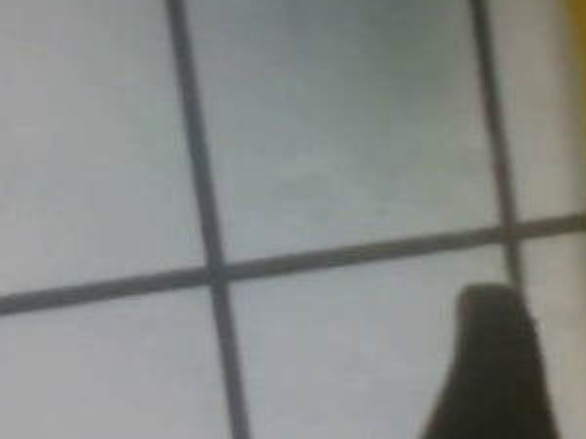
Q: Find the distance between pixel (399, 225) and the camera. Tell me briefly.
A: 0.185 m, roughly.
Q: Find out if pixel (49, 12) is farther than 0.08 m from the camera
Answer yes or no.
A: yes
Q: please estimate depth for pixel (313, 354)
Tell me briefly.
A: Maybe 0.187 m.
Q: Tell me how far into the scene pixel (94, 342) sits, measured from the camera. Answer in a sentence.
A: Pixel (94, 342) sits about 0.181 m away.
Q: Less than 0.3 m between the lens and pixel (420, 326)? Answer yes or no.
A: yes
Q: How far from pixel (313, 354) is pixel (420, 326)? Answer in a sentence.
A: I get 0.017 m.
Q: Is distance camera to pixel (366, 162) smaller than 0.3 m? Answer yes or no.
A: yes
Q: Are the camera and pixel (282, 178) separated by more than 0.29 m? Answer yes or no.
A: no
